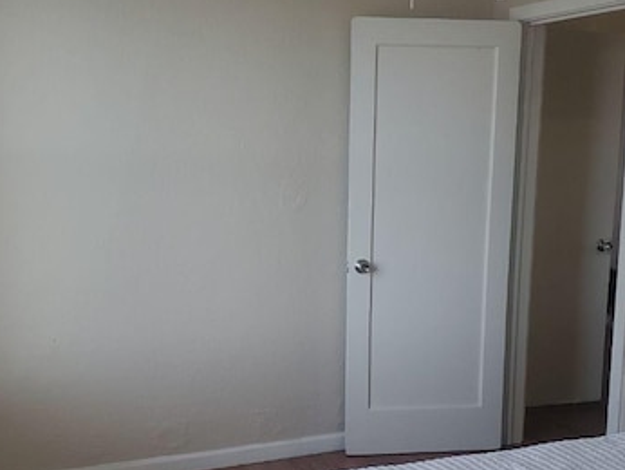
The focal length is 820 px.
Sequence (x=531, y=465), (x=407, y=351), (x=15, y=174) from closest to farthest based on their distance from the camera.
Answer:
(x=531, y=465), (x=15, y=174), (x=407, y=351)

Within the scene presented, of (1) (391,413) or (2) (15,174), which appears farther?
(1) (391,413)

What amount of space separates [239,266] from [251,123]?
2.02 feet

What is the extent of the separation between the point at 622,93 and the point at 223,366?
104 inches

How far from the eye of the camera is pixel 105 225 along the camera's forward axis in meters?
3.32

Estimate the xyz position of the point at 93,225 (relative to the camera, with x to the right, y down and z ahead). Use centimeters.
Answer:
(-88, -4, 329)

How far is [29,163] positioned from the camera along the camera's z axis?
3.18 m

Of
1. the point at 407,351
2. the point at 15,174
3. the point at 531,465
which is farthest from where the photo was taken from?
the point at 407,351

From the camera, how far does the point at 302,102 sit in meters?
3.62

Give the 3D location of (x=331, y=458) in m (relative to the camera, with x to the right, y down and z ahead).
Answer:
(0.09, 1.04, 3.78)

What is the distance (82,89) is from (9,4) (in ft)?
1.28

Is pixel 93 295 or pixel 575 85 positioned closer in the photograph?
pixel 93 295

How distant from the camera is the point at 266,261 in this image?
362 cm

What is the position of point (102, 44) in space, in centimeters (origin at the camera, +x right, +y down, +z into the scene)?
(-82, -74, 325)

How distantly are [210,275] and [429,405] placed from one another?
1201 millimetres

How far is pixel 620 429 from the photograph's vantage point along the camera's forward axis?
3.17m

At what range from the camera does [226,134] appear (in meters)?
3.49

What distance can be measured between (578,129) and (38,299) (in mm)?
2896

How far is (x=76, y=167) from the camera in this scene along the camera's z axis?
325 cm

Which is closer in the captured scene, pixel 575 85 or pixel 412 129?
pixel 412 129

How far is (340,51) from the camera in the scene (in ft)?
12.1

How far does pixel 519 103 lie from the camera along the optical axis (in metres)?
3.80

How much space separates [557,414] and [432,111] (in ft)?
6.23
